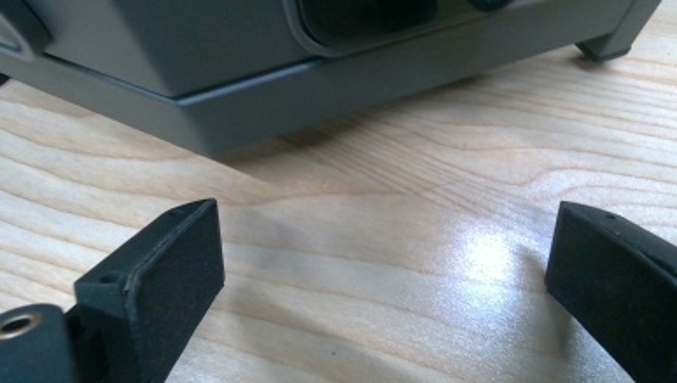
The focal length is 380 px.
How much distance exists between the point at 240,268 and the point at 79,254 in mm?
51

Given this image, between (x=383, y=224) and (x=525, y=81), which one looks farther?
(x=525, y=81)

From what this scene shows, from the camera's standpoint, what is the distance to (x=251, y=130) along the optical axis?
0.097 metres

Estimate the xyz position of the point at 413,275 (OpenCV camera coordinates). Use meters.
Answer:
(0.020, 0.023, 0.102)

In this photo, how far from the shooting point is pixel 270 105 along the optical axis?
93mm

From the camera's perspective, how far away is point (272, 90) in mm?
89

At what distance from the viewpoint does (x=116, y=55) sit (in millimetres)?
79

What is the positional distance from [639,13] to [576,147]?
0.138 feet

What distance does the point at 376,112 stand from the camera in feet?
0.429

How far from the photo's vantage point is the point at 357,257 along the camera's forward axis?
0.350 ft

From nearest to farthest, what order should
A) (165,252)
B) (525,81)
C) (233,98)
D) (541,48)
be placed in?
1. (165,252)
2. (233,98)
3. (541,48)
4. (525,81)

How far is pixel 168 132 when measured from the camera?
10.1 cm

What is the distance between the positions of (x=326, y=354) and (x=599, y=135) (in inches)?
4.18

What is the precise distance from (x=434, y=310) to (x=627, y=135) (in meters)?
0.084

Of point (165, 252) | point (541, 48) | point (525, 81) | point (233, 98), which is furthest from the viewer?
point (525, 81)

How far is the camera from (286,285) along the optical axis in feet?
0.344

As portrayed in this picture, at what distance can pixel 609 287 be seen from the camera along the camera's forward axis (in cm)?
6.7

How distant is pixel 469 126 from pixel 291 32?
7.0 centimetres

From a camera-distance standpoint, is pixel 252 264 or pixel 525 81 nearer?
pixel 252 264

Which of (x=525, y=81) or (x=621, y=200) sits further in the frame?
(x=525, y=81)

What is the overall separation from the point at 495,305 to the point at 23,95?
18.6 cm

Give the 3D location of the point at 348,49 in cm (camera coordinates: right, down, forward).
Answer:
(0.2, -3.0, 8.1)

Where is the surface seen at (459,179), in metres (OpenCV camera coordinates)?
(0.037, -0.004, 0.115)
